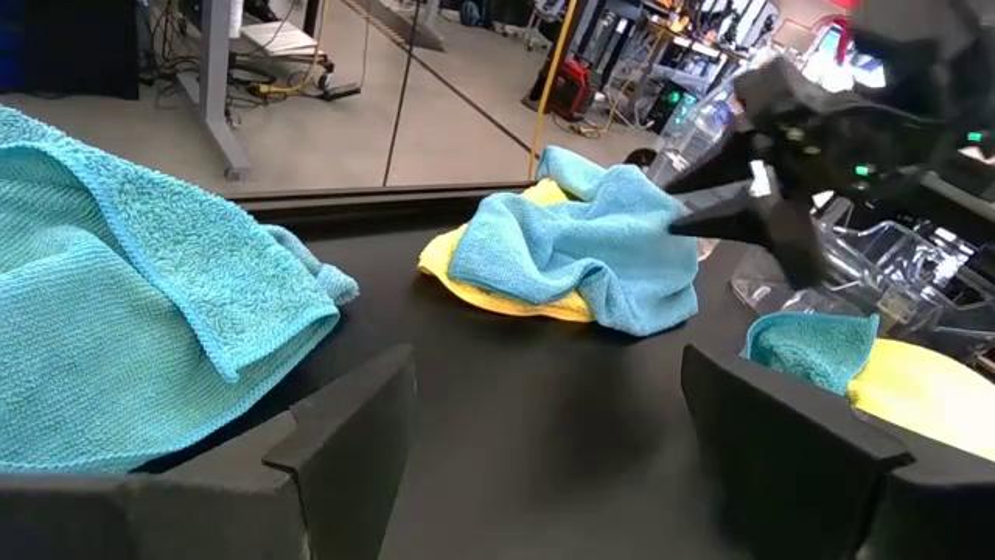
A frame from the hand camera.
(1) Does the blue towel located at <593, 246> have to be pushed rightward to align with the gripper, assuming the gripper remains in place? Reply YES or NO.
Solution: NO
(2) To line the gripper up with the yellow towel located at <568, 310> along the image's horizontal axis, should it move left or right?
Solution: Right
